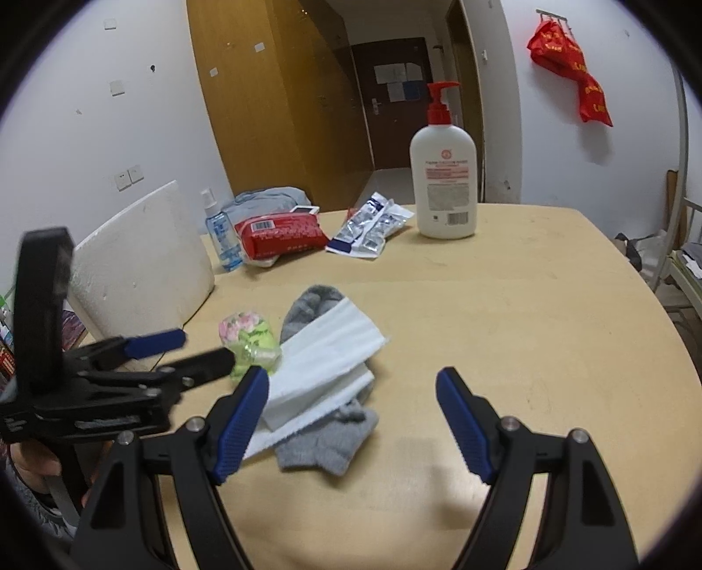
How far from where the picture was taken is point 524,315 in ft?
0.679

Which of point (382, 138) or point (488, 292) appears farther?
point (382, 138)

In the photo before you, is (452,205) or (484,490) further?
(452,205)

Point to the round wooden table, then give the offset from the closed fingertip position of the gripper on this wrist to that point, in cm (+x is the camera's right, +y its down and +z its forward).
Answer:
[549, 329], offset (17.1, -0.9, 5.8)

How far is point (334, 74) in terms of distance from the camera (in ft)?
6.403

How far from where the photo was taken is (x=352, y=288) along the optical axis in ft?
0.931

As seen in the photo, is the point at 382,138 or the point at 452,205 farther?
the point at 382,138

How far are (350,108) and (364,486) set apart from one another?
332.3 centimetres

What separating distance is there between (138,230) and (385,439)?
30.3 centimetres

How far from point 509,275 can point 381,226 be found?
0.578ft

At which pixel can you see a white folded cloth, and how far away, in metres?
(327,355), 0.181 metres

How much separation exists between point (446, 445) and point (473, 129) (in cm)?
294.2

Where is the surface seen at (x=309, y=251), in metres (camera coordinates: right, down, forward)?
(-0.059, -0.065, 0.369)

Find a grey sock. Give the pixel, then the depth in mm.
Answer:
(327, 443), 127 mm

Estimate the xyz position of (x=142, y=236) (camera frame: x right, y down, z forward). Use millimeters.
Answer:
(-225, -67, 220)

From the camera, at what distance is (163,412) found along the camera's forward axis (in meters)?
0.090

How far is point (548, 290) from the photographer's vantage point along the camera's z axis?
0.729ft

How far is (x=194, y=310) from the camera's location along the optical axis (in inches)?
11.98

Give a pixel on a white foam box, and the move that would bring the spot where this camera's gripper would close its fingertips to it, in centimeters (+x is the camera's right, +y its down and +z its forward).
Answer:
(141, 263), offset (-22.7, -7.4, 9.3)

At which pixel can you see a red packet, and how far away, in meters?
(281, 237), 0.332 meters

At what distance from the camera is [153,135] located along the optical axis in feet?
3.061

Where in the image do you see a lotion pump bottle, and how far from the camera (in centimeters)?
(443, 176), 27.4 centimeters

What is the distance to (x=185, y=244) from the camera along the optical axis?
280 millimetres
